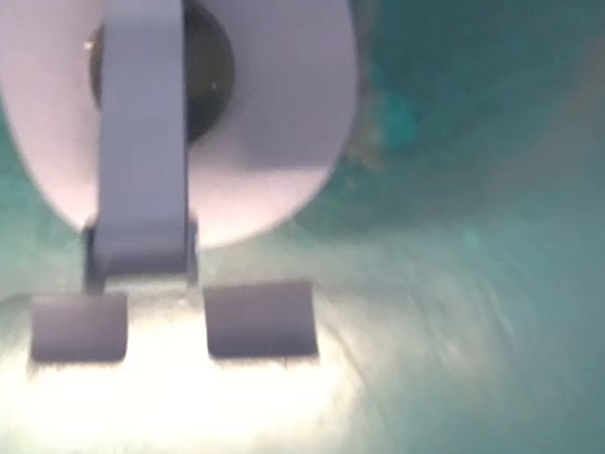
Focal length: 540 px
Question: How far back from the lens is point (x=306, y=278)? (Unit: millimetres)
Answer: about 143 mm

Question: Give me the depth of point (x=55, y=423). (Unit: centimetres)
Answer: about 15.4 cm

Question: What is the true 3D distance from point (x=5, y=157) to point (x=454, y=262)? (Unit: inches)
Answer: about 4.5 in

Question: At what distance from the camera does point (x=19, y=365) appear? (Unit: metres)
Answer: about 0.147 m

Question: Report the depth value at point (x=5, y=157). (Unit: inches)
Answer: about 5.0 in

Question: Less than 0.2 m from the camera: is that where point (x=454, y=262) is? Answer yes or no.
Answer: yes

